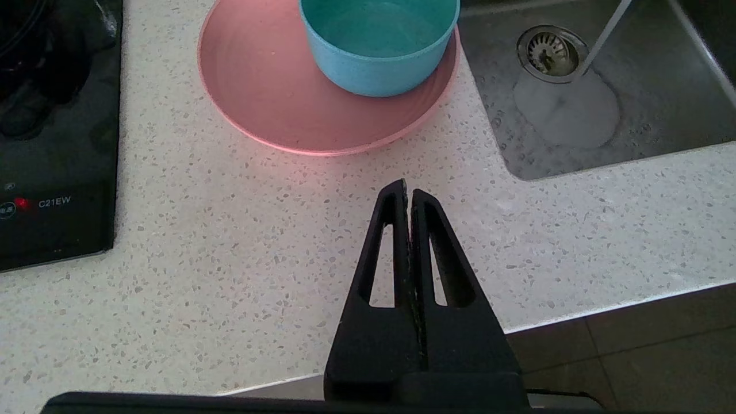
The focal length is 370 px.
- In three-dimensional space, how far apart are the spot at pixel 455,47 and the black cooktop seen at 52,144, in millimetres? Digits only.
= 324
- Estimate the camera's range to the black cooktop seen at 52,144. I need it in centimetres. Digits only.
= 29.0
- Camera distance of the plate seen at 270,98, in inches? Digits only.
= 11.5
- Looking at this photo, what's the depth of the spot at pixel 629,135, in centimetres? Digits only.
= 29.8
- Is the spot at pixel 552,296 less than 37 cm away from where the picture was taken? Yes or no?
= yes
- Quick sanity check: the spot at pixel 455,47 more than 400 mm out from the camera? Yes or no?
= no
